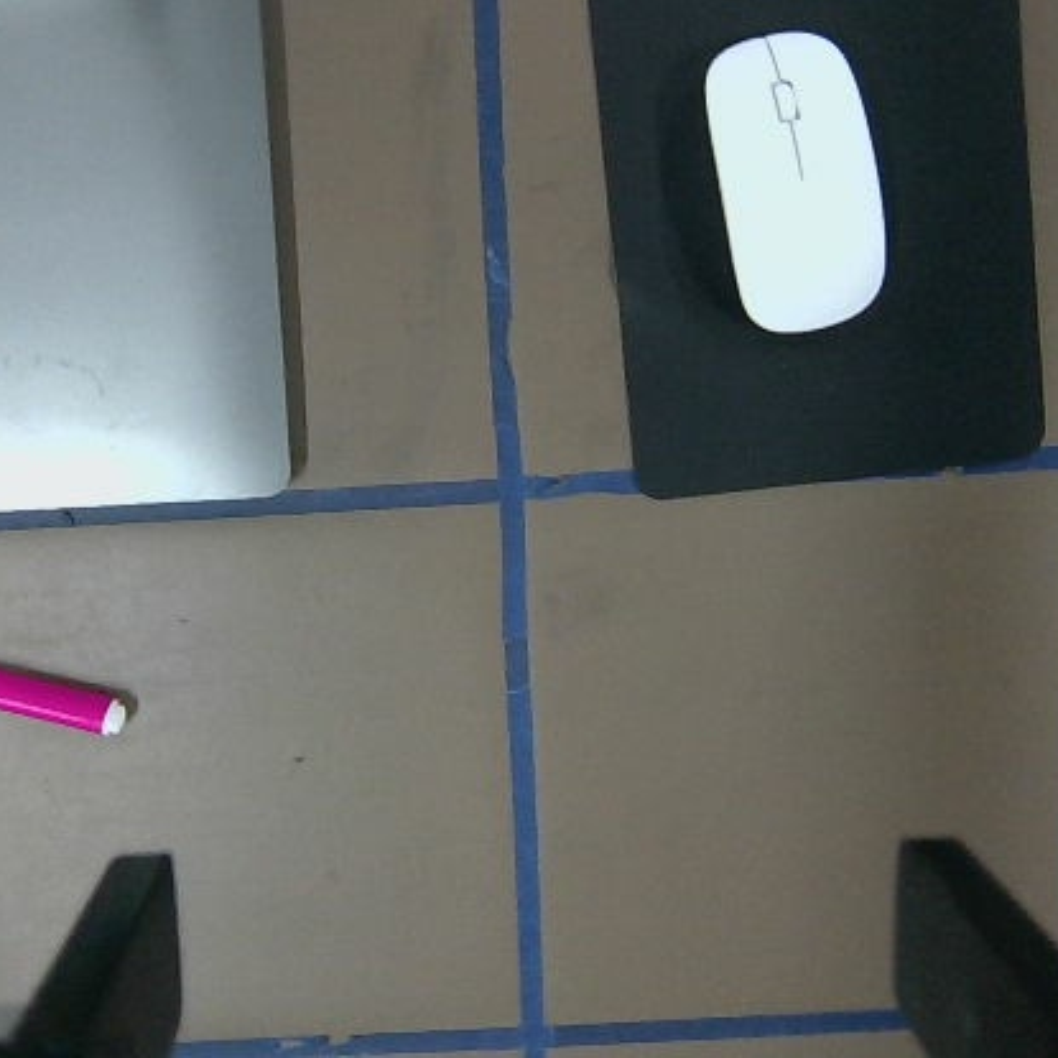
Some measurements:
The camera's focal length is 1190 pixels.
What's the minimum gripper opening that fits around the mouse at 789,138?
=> 5.9 cm
